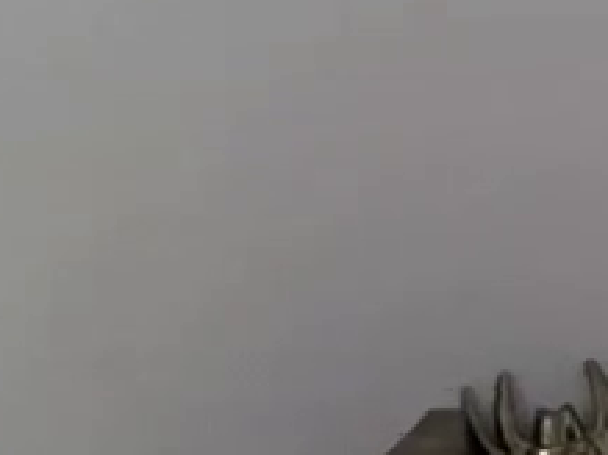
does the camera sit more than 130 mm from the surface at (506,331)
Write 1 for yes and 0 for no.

0

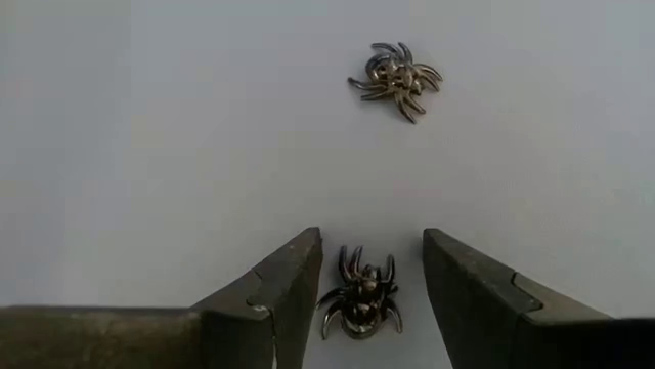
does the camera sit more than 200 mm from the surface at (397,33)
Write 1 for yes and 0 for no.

0

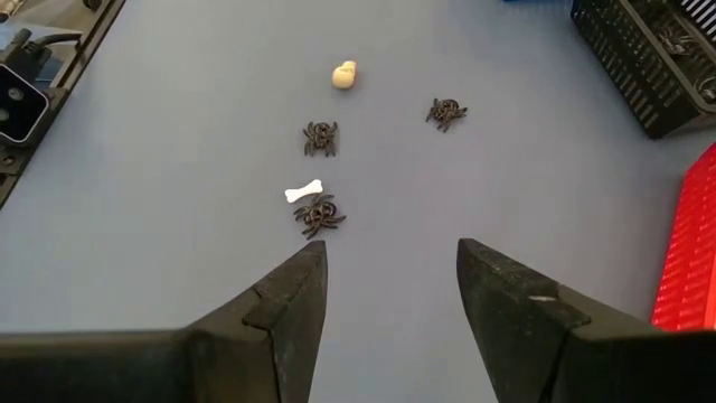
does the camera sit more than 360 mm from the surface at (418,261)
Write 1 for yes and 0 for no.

0

